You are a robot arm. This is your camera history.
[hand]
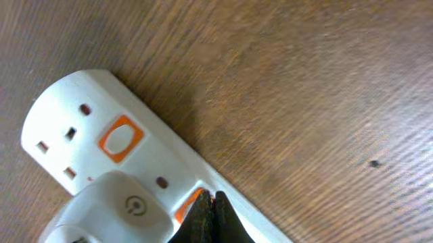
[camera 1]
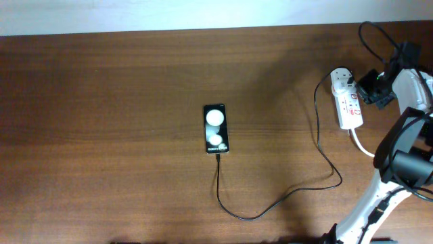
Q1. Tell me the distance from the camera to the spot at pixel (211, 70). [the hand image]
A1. Roughly 11.9 cm.

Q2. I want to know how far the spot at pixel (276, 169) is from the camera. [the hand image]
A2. That's 12.1 cm.

